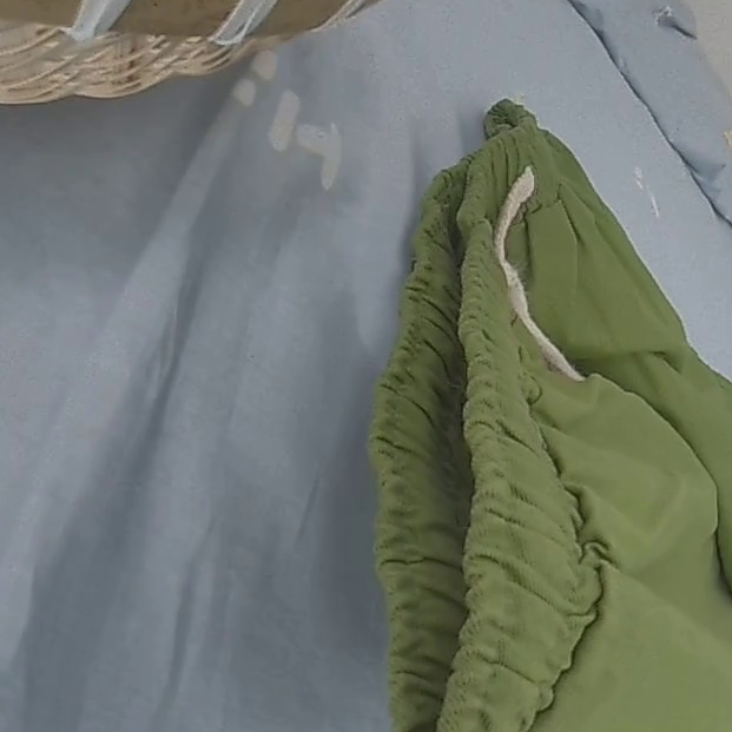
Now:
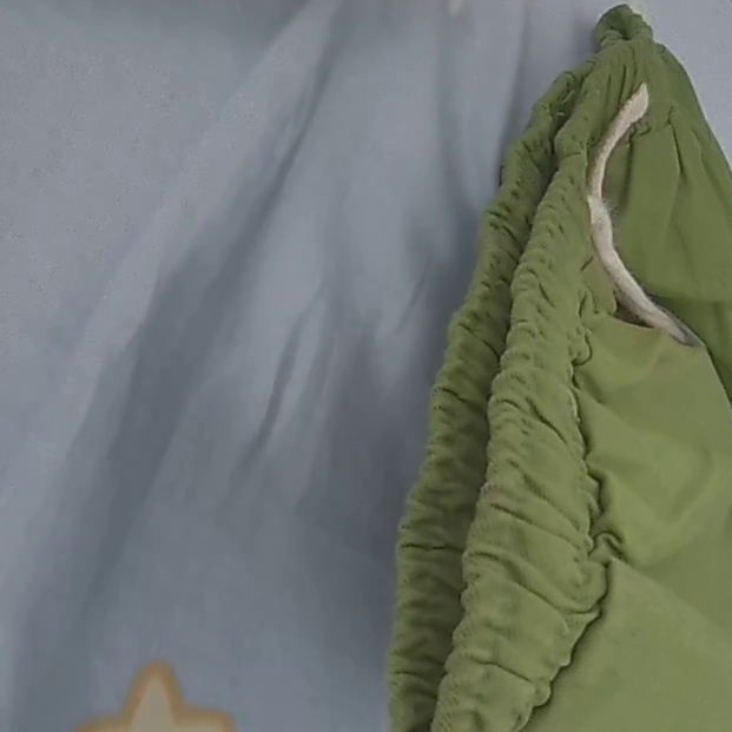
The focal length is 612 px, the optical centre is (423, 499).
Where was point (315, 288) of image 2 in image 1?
[205, 530]
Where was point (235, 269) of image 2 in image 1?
[118, 533]
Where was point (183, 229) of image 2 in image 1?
[59, 504]
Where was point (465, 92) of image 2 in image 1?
[346, 268]
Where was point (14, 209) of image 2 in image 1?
out of view
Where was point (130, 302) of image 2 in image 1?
[16, 594]
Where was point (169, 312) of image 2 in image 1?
[57, 596]
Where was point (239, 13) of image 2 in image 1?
[95, 244]
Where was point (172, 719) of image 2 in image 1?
out of view
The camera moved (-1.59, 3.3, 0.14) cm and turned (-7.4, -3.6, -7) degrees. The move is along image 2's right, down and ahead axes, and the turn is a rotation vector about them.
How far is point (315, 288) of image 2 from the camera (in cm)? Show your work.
In image 1: (205, 530)
Lens distortion: too large to triangulate
Depth ~ 13.7 cm
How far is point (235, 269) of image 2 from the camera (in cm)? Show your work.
In image 1: (118, 533)
Lens distortion: too large to triangulate
Depth ~ 12.3 cm
